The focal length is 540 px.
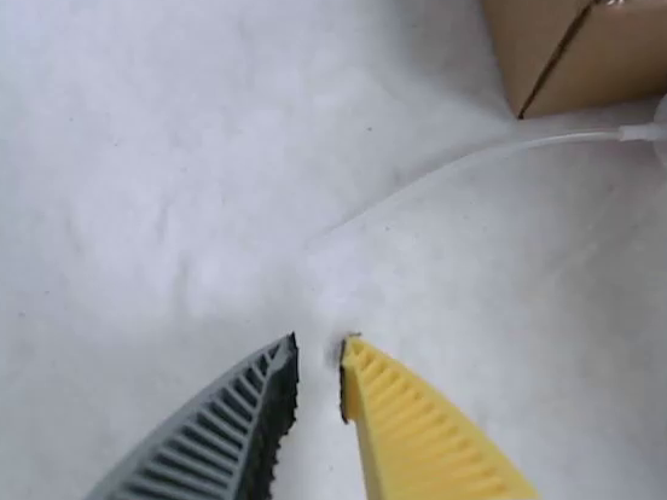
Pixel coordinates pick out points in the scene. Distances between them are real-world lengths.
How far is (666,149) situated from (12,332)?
0.20 m

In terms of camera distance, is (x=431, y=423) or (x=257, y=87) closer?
(x=431, y=423)

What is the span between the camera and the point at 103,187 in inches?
6.87

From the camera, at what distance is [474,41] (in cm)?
18.1

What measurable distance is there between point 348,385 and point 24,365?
101mm

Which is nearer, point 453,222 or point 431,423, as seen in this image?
point 431,423

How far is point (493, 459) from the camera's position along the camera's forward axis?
0.10 meters

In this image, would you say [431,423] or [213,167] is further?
[213,167]

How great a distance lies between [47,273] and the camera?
0.554 feet

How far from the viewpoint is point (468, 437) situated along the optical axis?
105mm

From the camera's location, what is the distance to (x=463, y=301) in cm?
16.2

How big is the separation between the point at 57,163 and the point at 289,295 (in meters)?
0.09

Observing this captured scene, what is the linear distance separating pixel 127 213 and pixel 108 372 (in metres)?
0.05

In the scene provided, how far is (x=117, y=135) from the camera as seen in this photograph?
0.586 feet

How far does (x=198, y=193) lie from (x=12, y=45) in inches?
3.43

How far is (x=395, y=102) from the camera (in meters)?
0.18

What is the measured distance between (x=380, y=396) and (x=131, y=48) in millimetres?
144

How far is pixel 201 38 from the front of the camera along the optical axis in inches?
7.32

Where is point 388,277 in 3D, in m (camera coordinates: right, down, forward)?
(0.017, 0.008, 0.165)

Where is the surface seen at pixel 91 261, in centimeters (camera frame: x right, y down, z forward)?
(-7.5, 0.4, 16.9)

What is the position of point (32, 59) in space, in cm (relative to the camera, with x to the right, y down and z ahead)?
(-10.2, -6.5, 18.7)
